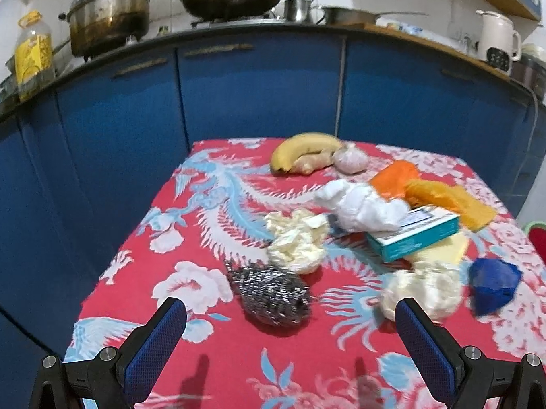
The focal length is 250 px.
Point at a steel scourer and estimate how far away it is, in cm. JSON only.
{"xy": [272, 295], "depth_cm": 16.0}
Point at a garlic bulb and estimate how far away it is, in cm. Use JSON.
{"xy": [351, 158], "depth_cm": 34.4}
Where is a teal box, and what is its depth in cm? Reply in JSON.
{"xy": [415, 233], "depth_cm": 20.1}
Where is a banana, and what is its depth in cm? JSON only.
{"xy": [302, 146], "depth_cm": 38.1}
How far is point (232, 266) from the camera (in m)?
0.225
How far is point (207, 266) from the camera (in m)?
0.223
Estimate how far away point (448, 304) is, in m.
0.150
